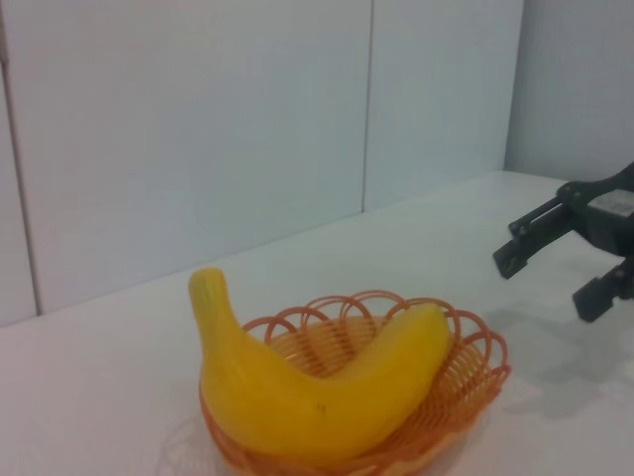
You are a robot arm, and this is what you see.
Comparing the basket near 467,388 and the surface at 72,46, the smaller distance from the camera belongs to the basket near 467,388.
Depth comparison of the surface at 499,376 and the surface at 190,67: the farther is the surface at 190,67.
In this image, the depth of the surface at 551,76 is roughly 0.913 m.
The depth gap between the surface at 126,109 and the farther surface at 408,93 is 0.274 m.
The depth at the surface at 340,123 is 0.647 m.
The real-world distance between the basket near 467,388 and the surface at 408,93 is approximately 0.475 m.
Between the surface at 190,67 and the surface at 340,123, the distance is 0.205 m.
